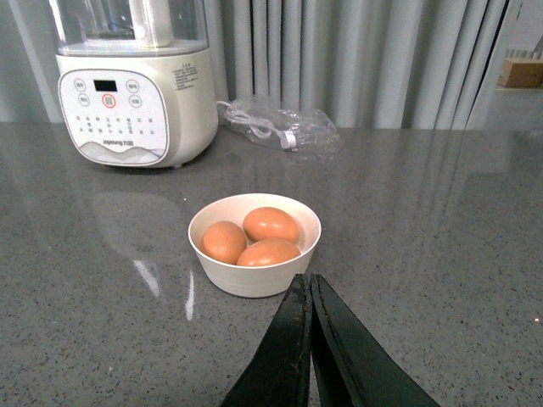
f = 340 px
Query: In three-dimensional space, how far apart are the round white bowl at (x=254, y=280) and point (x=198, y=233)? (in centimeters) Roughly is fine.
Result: 8cm
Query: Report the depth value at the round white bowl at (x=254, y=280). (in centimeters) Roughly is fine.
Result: 27cm
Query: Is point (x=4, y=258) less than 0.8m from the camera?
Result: Yes
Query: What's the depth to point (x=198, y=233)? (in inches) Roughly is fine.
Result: 12in
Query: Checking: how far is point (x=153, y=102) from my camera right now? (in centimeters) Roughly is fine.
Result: 44cm
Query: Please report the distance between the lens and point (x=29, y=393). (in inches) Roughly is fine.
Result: 9in
